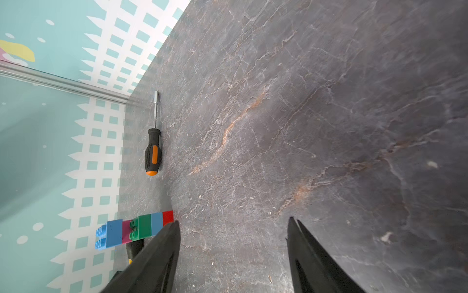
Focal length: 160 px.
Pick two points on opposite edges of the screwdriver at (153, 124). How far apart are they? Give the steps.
Real size: about 20.3 cm
Edge pixels: (152, 175), (155, 91)
Size in the image = sqrt((155 - 152)^2 + (175 - 91)^2) = 84 px
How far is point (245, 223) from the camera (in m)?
0.180
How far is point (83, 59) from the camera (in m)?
0.522
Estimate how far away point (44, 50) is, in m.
0.480
